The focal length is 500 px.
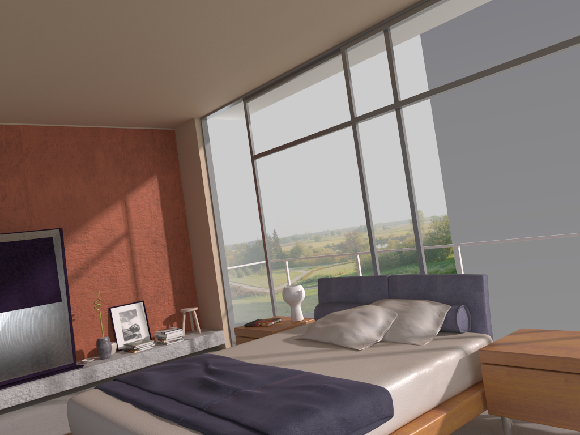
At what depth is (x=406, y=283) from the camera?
13.0 feet

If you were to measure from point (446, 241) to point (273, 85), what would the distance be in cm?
1975

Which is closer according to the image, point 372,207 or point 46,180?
point 46,180

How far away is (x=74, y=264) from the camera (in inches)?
242

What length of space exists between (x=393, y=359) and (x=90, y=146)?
16.3 ft

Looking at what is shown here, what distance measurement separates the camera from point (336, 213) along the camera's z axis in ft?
77.9

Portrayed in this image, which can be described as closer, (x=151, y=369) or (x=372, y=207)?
(x=151, y=369)

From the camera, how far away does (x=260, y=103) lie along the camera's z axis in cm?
656

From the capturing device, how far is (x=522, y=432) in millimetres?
3086

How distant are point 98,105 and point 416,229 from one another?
12.4ft

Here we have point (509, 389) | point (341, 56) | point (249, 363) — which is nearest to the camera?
point (509, 389)

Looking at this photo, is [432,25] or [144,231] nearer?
[432,25]

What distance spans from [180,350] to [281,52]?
12.4 feet

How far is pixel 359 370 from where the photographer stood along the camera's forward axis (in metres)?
2.91

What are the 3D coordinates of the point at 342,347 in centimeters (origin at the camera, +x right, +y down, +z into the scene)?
(37, 91, 352)

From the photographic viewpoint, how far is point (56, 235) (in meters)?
5.68

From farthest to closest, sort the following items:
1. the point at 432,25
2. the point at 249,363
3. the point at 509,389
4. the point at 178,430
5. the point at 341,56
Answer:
the point at 341,56, the point at 432,25, the point at 249,363, the point at 509,389, the point at 178,430

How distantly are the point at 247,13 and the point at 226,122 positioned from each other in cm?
2033

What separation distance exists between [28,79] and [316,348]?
3.56 metres

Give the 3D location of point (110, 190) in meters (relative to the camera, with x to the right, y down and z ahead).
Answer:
(-2.34, -0.35, 6.54)

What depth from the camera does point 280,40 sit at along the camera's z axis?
179 inches

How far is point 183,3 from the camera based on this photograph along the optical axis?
361 centimetres

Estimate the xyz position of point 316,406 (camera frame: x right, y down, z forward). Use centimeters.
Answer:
(12, 87, 231)
